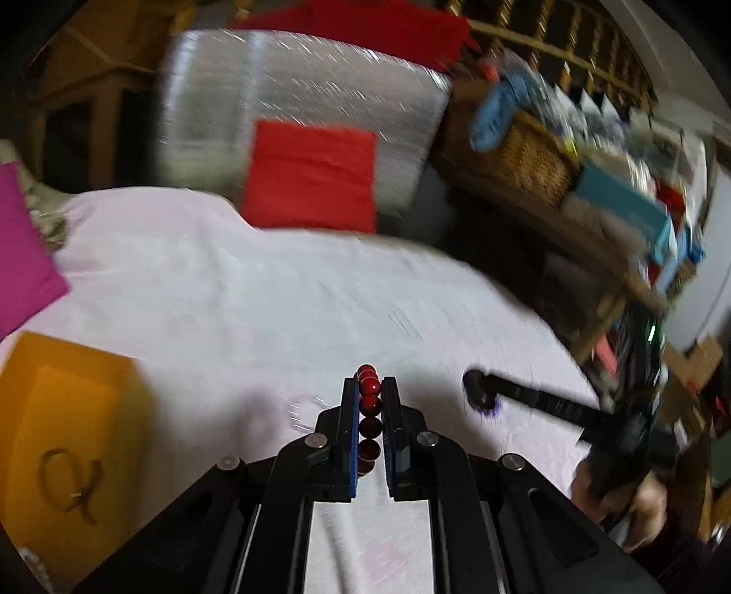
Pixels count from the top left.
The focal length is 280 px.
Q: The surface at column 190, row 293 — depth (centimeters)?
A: 35.6 centimeters
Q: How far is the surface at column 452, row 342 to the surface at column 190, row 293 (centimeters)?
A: 40.4 centimeters
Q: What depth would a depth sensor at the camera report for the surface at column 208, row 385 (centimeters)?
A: 25.2 centimeters
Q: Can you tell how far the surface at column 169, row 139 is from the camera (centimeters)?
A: 63.7 centimeters
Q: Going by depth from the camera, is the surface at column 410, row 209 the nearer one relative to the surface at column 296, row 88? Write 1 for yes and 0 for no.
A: 0
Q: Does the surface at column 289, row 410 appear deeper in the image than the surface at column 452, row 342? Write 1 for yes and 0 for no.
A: 0
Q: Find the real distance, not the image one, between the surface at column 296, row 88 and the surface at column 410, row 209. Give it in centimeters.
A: 64.0 centimeters
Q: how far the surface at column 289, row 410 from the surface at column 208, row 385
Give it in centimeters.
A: 9.1 centimeters
